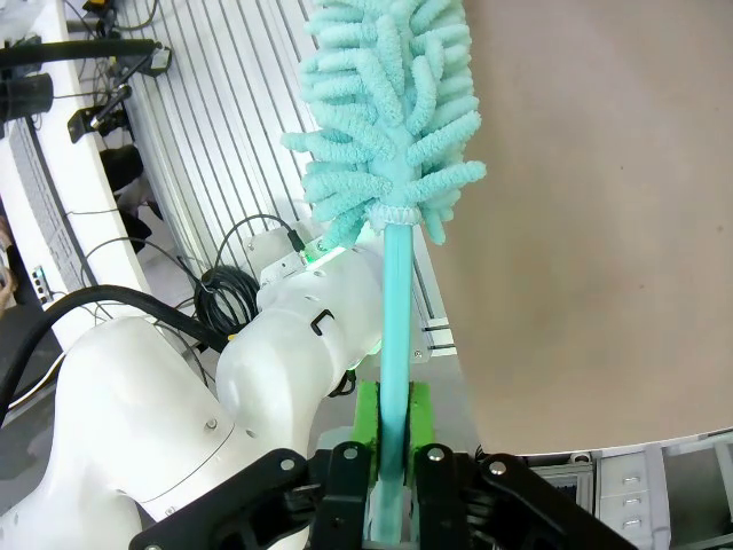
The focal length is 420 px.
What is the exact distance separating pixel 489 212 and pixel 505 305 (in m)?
0.09

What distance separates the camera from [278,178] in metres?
0.54

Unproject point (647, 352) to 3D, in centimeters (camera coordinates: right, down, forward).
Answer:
(25.5, 5.9, 30.3)

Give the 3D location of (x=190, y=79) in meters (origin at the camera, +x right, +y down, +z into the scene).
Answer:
(-0.246, -0.304, 0.535)

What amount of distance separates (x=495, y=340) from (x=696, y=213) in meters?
0.21

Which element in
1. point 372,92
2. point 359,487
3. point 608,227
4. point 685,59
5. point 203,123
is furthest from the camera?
point 203,123

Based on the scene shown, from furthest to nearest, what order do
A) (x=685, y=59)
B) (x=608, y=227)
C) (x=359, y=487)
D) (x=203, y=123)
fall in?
(x=203, y=123)
(x=608, y=227)
(x=685, y=59)
(x=359, y=487)

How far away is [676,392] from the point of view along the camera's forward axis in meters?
0.30

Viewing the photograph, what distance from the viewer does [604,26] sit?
218 millimetres

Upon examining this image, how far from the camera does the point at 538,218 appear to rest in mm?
308

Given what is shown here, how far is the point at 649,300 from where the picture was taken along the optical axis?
28.6 cm

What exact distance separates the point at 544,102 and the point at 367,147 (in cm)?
21.8

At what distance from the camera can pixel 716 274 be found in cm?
24.6

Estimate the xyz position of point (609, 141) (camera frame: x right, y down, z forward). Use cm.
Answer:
(18.4, -10.5, 25.5)

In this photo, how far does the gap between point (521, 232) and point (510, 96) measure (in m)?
0.11

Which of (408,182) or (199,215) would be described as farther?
(199,215)

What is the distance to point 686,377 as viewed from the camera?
0.29 m

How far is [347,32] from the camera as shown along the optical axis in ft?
0.41

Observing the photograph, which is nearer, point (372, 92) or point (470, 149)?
point (372, 92)

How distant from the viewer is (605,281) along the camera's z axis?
30.0 cm

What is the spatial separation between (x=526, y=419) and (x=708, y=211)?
0.27m

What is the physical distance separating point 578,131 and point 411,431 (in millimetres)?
259

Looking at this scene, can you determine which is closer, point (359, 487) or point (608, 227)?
point (359, 487)
